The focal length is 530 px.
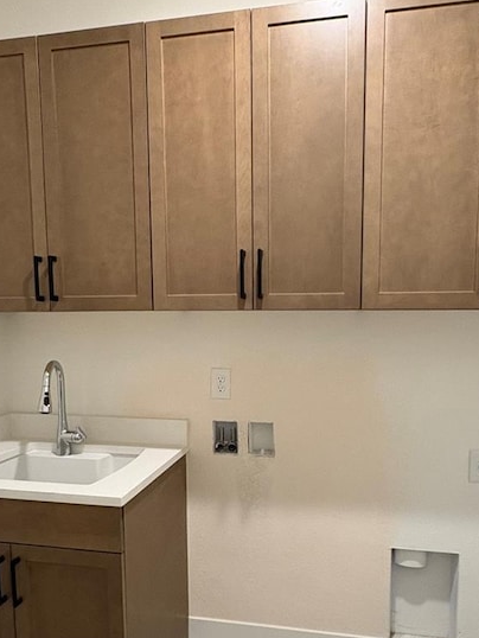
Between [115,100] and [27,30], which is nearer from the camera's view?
[115,100]

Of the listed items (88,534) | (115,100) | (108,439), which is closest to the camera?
(88,534)

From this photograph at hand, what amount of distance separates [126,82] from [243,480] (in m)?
1.49

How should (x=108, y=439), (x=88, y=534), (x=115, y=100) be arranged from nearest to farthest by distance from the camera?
(x=88, y=534), (x=115, y=100), (x=108, y=439)

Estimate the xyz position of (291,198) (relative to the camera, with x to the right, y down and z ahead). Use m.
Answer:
(0.16, -0.37, 1.71)

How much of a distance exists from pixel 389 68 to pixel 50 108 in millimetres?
1104

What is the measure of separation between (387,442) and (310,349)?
18.1 inches

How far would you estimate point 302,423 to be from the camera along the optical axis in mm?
2028

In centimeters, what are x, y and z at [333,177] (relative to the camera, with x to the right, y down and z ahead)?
(29, -43, 168)

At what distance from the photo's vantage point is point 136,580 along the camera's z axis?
63.7 inches

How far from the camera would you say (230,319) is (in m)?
2.09

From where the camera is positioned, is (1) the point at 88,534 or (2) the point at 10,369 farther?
(2) the point at 10,369

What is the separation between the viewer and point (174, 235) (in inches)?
70.7

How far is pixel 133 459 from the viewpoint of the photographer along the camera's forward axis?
1.99m

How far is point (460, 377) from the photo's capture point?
1897 mm

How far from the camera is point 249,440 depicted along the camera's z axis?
6.80 feet

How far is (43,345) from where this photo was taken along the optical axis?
2268mm

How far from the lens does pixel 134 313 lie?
218 cm

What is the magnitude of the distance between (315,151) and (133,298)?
76cm

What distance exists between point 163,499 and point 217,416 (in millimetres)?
399

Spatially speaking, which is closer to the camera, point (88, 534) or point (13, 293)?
point (88, 534)

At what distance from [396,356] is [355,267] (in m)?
0.47

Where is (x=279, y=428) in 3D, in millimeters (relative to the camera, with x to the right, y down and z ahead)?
(158, 438, 2049)
